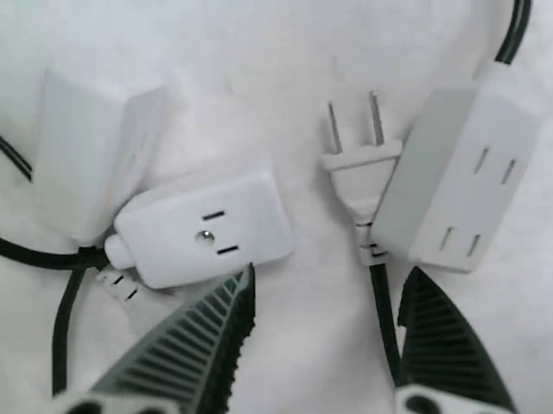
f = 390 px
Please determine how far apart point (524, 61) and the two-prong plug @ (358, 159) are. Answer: About 4.9 cm, straight-line.
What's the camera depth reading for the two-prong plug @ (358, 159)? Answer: It's 11.0 cm away.
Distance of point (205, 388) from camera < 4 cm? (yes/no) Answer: no
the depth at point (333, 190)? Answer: 11.9 cm, roughly.
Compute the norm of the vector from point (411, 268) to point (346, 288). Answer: Roughly 2.2 cm in a straight line.
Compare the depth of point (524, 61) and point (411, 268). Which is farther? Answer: Point (411, 268) is more distant.
